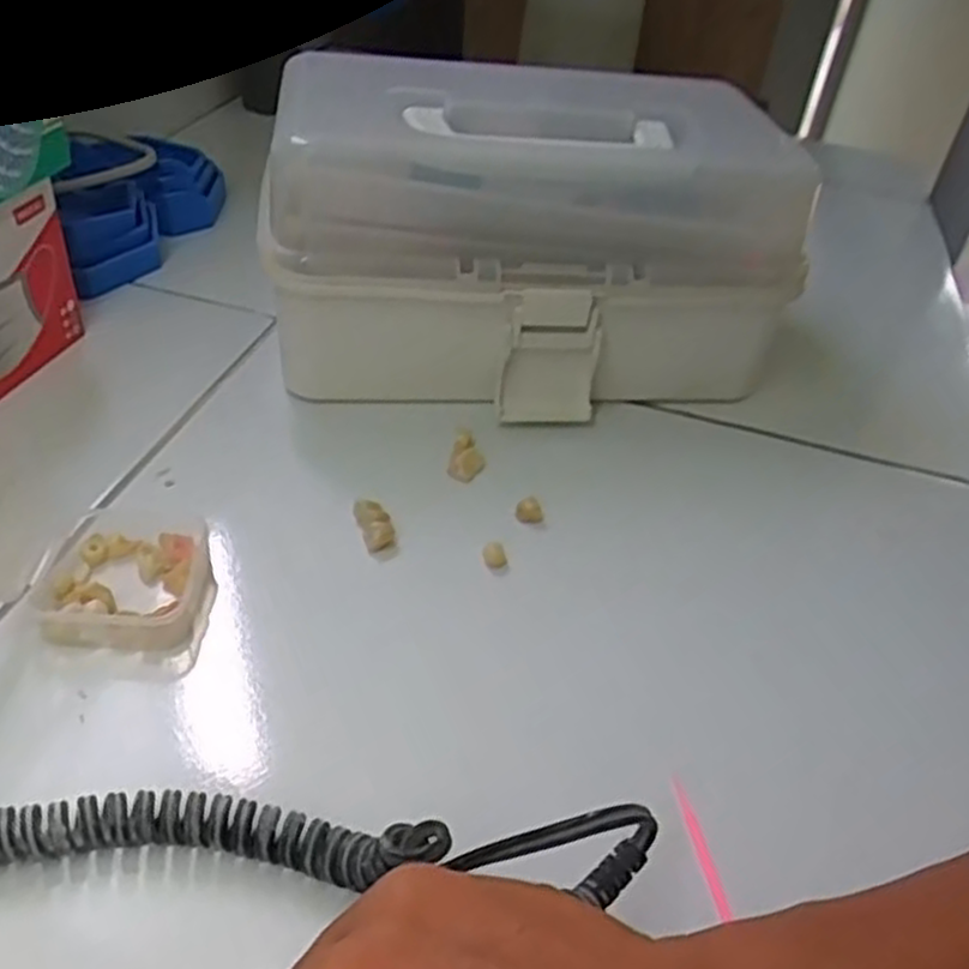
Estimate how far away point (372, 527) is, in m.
0.362
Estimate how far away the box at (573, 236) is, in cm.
43.2
